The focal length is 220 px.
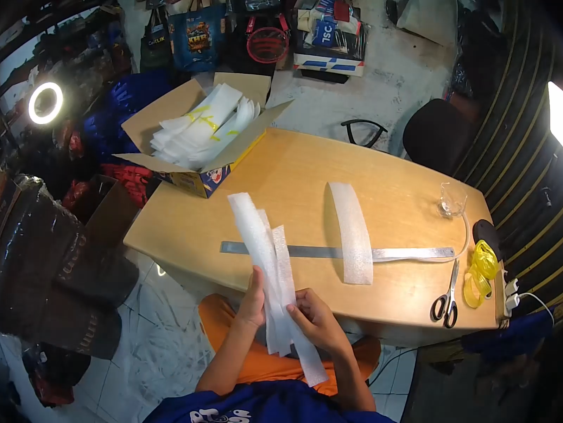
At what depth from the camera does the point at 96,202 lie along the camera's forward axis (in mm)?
1131

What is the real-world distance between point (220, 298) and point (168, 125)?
0.56m

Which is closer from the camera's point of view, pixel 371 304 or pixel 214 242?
pixel 371 304

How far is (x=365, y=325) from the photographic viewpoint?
2.269 feet

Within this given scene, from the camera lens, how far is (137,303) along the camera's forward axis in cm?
107.5

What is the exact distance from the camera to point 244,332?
340 millimetres

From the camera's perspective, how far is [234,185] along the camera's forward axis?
60.1cm

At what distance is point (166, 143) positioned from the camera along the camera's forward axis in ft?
1.73

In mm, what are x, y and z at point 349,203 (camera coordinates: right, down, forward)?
(171, -20, 533)

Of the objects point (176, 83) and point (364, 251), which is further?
point (176, 83)

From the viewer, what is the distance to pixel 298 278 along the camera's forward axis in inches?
17.16

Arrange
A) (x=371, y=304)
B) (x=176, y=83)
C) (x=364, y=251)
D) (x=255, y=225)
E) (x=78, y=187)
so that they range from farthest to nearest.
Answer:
(x=176, y=83) → (x=78, y=187) → (x=364, y=251) → (x=371, y=304) → (x=255, y=225)

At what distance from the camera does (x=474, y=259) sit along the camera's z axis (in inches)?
17.38

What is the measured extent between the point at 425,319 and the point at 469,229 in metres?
0.39

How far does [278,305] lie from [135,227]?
0.44 m

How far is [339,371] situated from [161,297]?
4.019 feet

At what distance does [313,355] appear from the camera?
320mm

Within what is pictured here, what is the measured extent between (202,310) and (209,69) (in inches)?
57.84

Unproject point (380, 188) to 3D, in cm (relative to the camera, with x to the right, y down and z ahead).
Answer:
(30.4, -7.4, 61.5)

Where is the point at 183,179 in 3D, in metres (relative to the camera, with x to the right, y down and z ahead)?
(-0.266, -0.090, 0.544)

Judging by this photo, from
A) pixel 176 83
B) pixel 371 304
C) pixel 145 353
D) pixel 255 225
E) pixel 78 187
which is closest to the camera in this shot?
pixel 255 225

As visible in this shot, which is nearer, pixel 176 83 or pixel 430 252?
pixel 430 252

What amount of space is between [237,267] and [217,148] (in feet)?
1.15
